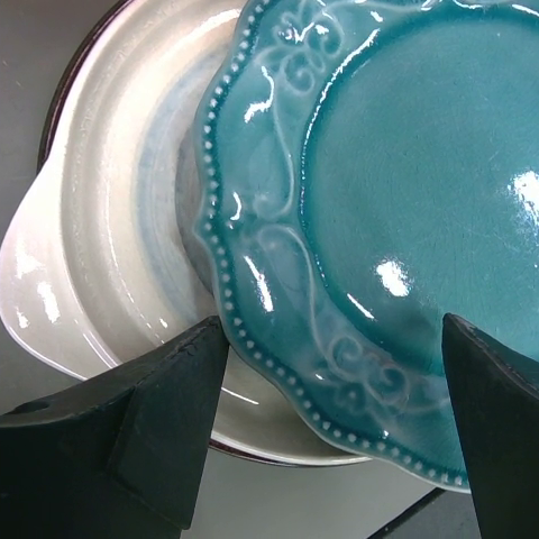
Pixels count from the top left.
> how far sideways is the teal scalloped ceramic plate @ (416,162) from the tool tip
(Unit: cm) Positive means right.
3.1
> How much approach distance remains between the fingertips and the teal scalloped ceramic plate, in cm?
5.5
